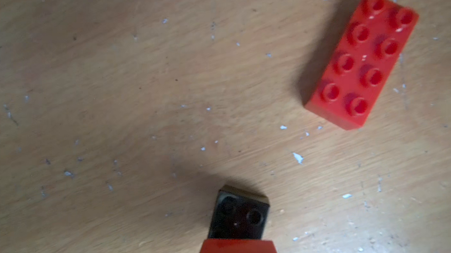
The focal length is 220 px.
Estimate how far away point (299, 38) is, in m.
0.14
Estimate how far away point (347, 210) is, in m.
0.14
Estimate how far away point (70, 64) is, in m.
0.15
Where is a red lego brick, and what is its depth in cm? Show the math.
Position in the image: (376, 35)
Edges: (336, 47), (388, 74)
Size in the image = √((388 − 336)² + (74 − 47)²) = 59 px
Real size ≈ 3.1 cm
Distance from the camera = focal length × real size ÷ size in the image = 220 × 3.1 ÷ 59 = 11.6 cm
